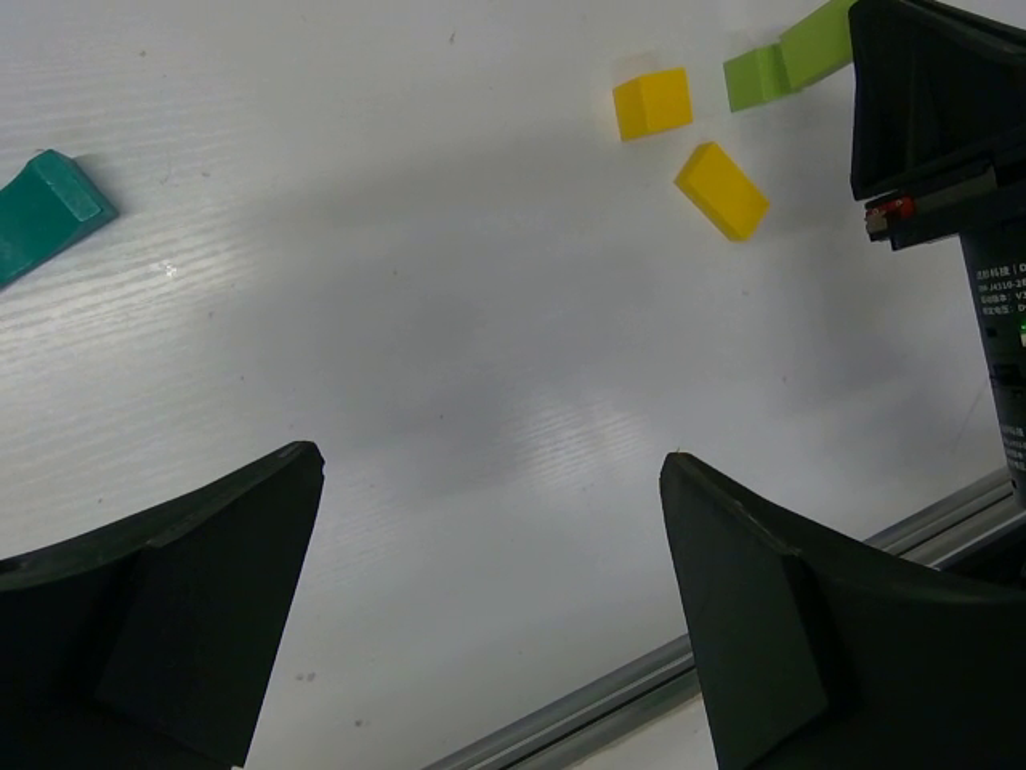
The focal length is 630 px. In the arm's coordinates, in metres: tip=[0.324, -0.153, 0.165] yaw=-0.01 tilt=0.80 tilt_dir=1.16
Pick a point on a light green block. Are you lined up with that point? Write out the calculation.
Light green block: at (757, 79)
Going straight down, the gripper lands at: (379, 377)
Gap right in the image ≈ 0.185 m
Gap up in the image ≈ 0.142 m
Image right, in the arm's axes = (cos(yaw), sin(yaw)) = (cos(-0.01), sin(-0.01)) = (1.000, -0.010)
Image up, in the arm's axes = (-sin(yaw), cos(yaw)) = (0.010, 1.000)
Move = gap right × image right + gap up × image up = 0.185 × (1.000, -0.010) + 0.142 × (0.010, 1.000) = (0.186, 0.140) m
Target = tip + move = (0.324, -0.153) + (0.186, 0.140) = (0.510, -0.013) m
Length of the move = √(0.186² + 0.140²) = 0.233 m
Lined up (within 0.02 m)? 0.233 ≥ 0.02, so no
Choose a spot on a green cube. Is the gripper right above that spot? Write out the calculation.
Green cube: at (52, 207)
Going straight down, the gripper lands at: (379, 377)
Gap right in the image ≈ -0.116 m
Gap up in the image ≈ 0.068 m
Image right, in the arm's axes = (cos(yaw), sin(yaw)) = (cos(-0.01), sin(-0.01)) = (1.000, -0.010)
Image up, in the arm's axes = (-sin(yaw), cos(yaw)) = (0.010, 1.000)
Move = gap right × image right + gap up × image up = -0.116 × (1.000, -0.010) + 0.068 × (0.010, 1.000) = (-0.115, 0.069) m
Target = tip + move = (0.324, -0.153) + (-0.115, 0.069) = (0.209, -0.084) m
Length of the move = √((-0.115)² + 0.069²) = 0.134 m
Lined up (within 0.02 m)? 0.134 ≥ 0.02, so no
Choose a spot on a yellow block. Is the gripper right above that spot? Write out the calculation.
Yellow block: at (710, 180)
Going straight down, the gripper lands at: (379, 377)
Gap right in the image ≈ 0.169 m
Gap up in the image ≈ 0.095 m
Image right, in the arm's axes = (cos(yaw), sin(yaw)) = (cos(-0.01), sin(-0.01)) = (1.000, -0.010)
Image up, in the arm's axes = (-sin(yaw), cos(yaw)) = (0.010, 1.000)
Move = gap right × image right + gap up × image up = 0.169 × (1.000, -0.010) + 0.095 × (0.010, 1.000) = (0.170, 0.093) m
Target = tip + move = (0.324, -0.153) + (0.170, 0.093) = (0.494, -0.060) m
Length of the move = √(0.170² + 0.093²) = 0.194 m
Lined up (within 0.02 m)? 0.194 ≥ 0.02, so no
